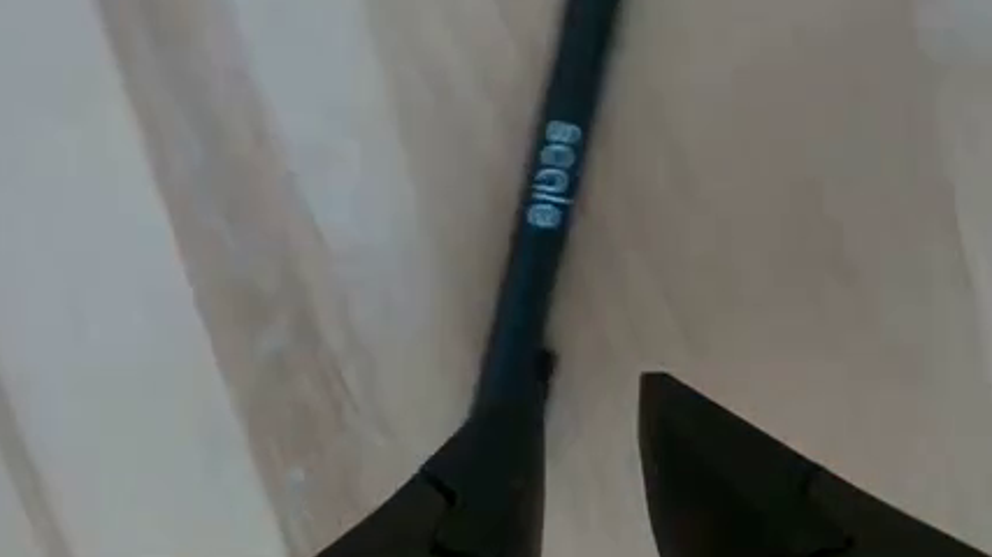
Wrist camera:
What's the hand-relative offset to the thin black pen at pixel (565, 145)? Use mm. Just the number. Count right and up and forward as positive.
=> [-1, +30, +35]
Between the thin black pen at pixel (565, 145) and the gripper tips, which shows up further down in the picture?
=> the gripper tips
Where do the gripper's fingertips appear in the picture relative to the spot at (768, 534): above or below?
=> above
